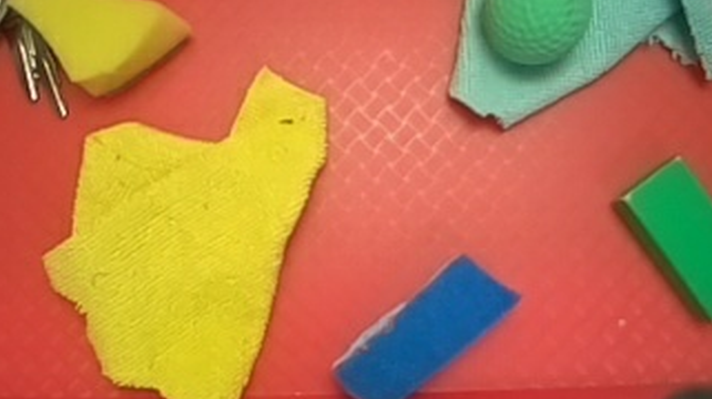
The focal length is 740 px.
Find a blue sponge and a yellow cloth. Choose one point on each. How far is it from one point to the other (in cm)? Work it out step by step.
Blue sponge: pixel (426, 329), depth ≈ 27.9 cm
Yellow cloth: pixel (187, 231), depth ≈ 28.4 cm
Difference in the image plane ≈ 10.0 cm
Depth difference = 28.4 − 27.9 = 0.5 cm
Total distance = √(difference in the image plane² + depth difference²) = √(10.0² + 0.5²) = 10.0 cm
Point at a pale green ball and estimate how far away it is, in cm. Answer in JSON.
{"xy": [533, 5], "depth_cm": 25.9}
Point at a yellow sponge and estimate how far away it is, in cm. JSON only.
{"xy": [103, 23], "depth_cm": 27.2}
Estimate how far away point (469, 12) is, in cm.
28.9
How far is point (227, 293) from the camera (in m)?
0.284
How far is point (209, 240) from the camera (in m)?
0.283
